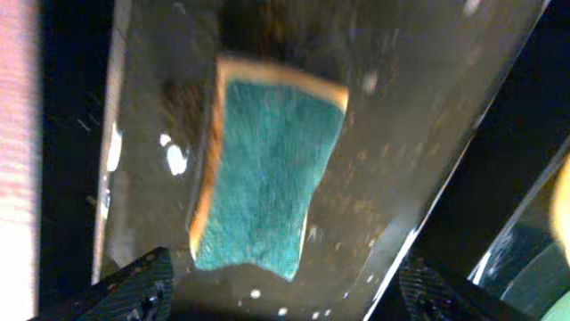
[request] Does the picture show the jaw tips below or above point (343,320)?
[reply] Above.
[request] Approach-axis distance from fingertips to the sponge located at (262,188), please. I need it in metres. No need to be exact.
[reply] 0.03 metres.
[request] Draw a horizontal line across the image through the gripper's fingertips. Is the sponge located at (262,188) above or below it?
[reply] Above.
